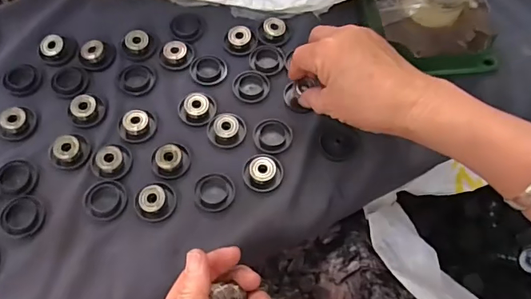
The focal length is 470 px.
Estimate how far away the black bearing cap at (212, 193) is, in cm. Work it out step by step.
Endpoints: (195, 192), (235, 192)
Actual size ≈ 3.3 cm
Size in pixels = 235 - 195 = 40 px
Distance = focal length × actual size / size in pixels = 470 × 3.3 / 40 = 38.8 cm
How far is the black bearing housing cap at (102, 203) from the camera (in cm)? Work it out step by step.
Endpoints: (83, 200), (127, 200)
Actual size ≈ 3.6 cm
Size in pixels = 127 - 83 = 44 px
Distance = focal length × actual size / size in pixels = 470 × 3.6 / 44 = 38.5 cm
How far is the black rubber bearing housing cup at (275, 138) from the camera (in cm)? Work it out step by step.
Endpoints: (253, 136), (292, 136)
Actual size ≈ 3.5 cm
Size in pixels = 292 - 253 = 39 px
Distance = focal length × actual size / size in pixels = 470 × 3.5 / 39 = 42.2 cm
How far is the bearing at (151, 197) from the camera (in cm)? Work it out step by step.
Endpoints: (152, 184), (152, 213)
Actual size ≈ 2.3 cm
Size in pixels = 213 - 184 = 29 px
Distance = focal length × actual size / size in pixels = 470 × 2.3 / 29 = 37.3 cm
